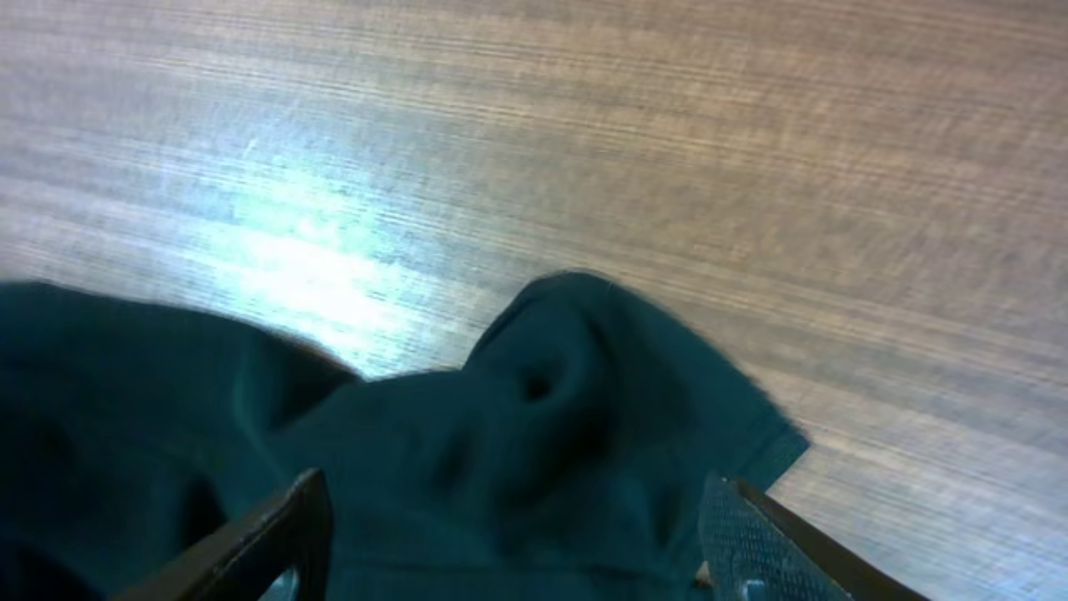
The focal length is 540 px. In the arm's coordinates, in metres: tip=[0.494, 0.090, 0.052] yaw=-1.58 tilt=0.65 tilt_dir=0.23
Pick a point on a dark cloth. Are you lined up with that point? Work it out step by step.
Dark cloth: at (518, 464)
Going straight down, the gripper lands at: (565, 464)
Gap right in the picture ≈ -0.012 m
Gap up in the picture ≈ 0.000 m
Picture right, in the arm's axes = (cos(yaw), sin(yaw)) = (cos(-1.58), sin(-1.58)) = (-0.009, -1.000)
Picture up, in the arm's axes = (-sin(yaw), cos(yaw)) = (1.000, -0.009)
Move = gap right × picture right + gap up × picture up = -0.012 × (-0.009, -1.000) + 0.000 × (1.000, -0.009) = (0.000, 0.012) m
Goal = tip + move = (0.494, 0.090) + (0.000, 0.012) = (0.494, 0.102) m
Length of the move = √(0.000² + 0.012²) = 0.012 m
Lined up (within 0.02 m)? 0.012 < 0.02, so yes
